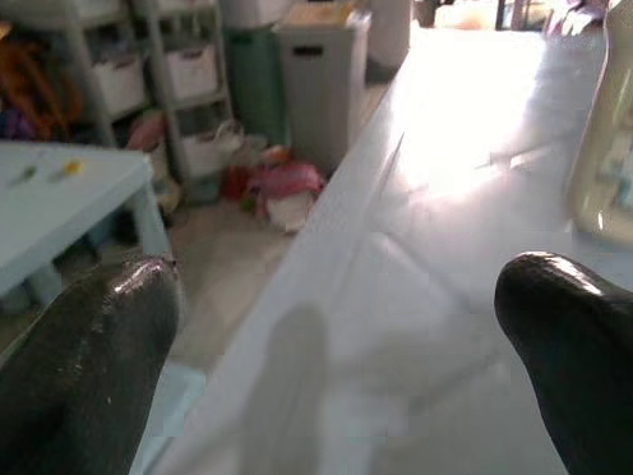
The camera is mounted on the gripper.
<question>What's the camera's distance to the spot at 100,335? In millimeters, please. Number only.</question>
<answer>69</answer>
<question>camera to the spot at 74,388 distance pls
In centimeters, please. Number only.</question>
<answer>6.1</answer>
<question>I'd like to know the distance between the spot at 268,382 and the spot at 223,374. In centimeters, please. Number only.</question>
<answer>1.7</answer>
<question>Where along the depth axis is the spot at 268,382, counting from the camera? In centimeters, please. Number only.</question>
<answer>18.3</answer>
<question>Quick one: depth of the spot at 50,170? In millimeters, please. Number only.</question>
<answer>1033</answer>
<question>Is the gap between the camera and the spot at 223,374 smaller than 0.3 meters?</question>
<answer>Yes.</answer>
